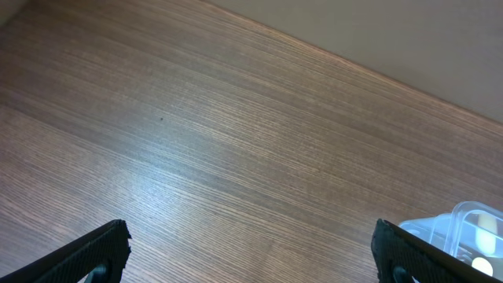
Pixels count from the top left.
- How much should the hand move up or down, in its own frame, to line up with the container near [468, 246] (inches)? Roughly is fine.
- 7 inches down
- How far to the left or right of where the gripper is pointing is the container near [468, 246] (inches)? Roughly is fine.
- 10 inches right
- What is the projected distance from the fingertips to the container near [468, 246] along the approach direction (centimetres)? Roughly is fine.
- Roughly 14 centimetres
